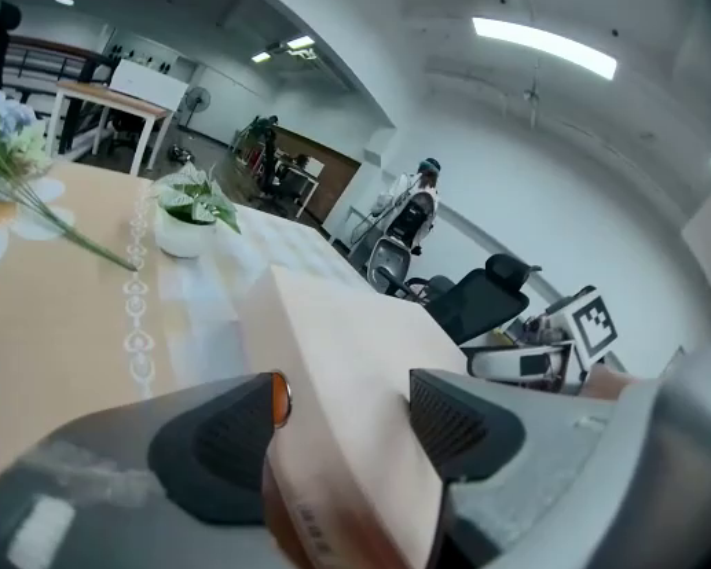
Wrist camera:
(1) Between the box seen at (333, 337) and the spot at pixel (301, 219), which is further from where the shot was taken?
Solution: The spot at pixel (301, 219).
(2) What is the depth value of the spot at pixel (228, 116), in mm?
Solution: 3627 millimeters.
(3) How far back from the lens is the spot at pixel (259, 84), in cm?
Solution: 343.7 centimeters.
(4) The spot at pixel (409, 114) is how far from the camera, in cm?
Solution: 251.9 centimeters.
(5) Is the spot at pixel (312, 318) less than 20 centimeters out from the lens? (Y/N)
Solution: Y.
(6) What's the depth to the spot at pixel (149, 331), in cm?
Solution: 9.8 centimeters.
